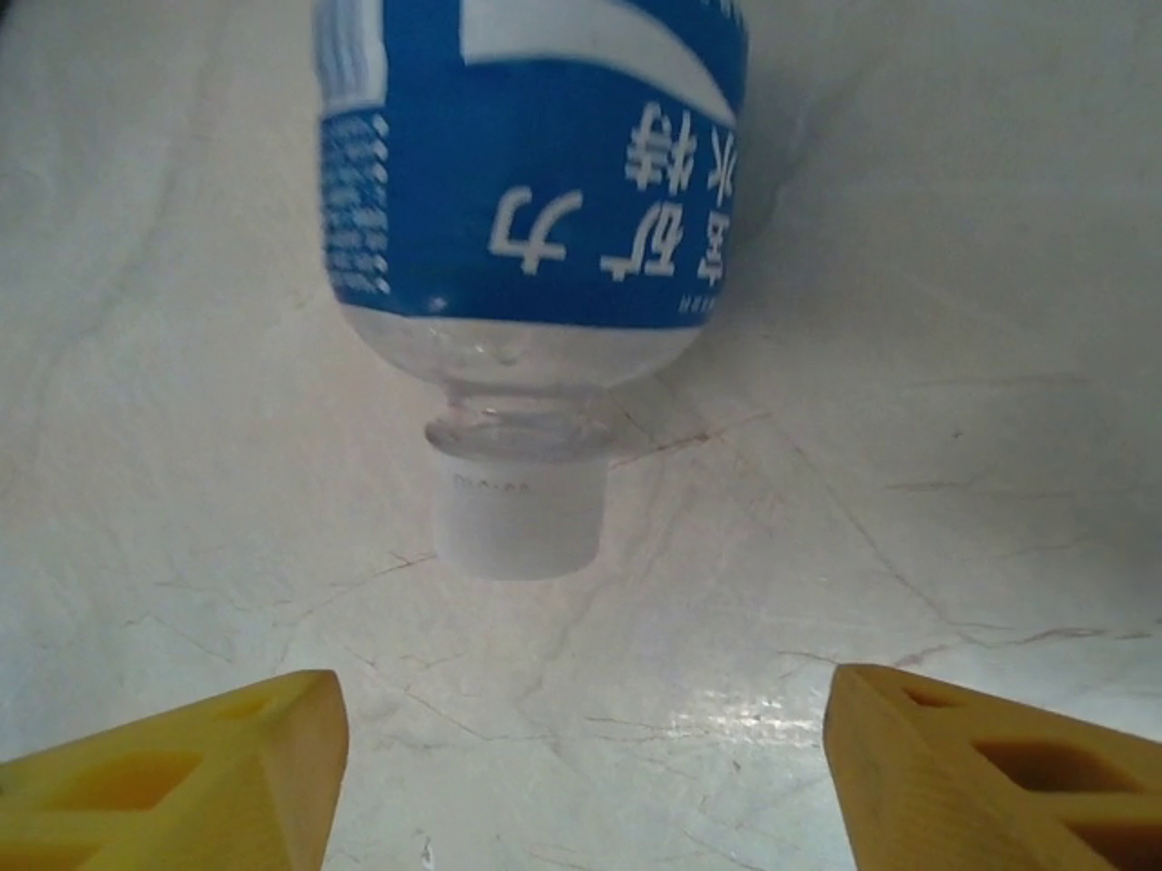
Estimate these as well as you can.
Operator: Which one is more in the foreground, the white cap or the Pocari Sweat-labelled bottle?
Robot: The Pocari Sweat-labelled bottle.
Operator: Between the white cap located at 514,518 and the Pocari Sweat-labelled bottle located at 531,155, what's the distance, in inches? Round it. Write numbers in words.
Robot: Two inches.
Operator: Measure the white cap for me, longest side. I need it in inches. Round it. Write numbers in words.
Robot: One inch.
